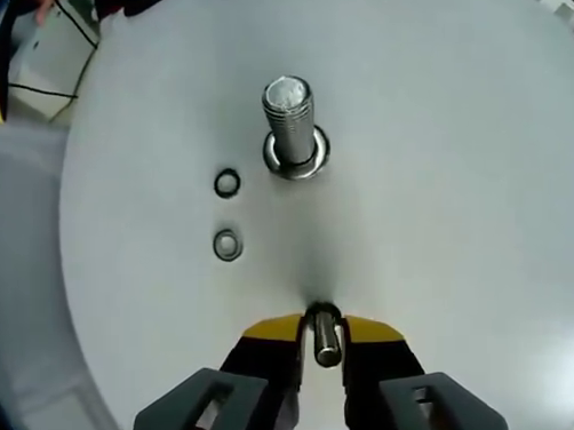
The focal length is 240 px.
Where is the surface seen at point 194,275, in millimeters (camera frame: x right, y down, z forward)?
(-58, 37, 141)

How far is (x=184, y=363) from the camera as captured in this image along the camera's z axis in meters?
0.134

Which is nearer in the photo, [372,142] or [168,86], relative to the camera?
[372,142]

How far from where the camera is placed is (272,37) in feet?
0.533

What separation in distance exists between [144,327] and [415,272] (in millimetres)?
187

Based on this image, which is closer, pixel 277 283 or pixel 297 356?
pixel 297 356

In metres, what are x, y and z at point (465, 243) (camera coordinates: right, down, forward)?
(0.114, 0.019, 0.124)

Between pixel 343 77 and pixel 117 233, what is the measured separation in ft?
0.667

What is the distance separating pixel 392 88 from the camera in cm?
14.4

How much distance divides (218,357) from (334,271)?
0.093 m

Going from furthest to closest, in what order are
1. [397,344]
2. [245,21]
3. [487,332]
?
[245,21] > [487,332] > [397,344]

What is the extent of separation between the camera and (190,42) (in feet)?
0.569

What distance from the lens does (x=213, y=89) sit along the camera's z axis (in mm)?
159

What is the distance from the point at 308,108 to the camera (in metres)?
0.081

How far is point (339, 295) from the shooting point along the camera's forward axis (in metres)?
0.130

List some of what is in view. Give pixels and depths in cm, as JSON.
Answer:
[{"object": "small bolt", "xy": [327, 340], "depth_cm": 8.9}]

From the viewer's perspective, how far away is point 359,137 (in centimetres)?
14.2

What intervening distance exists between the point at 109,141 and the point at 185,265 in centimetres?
13.9
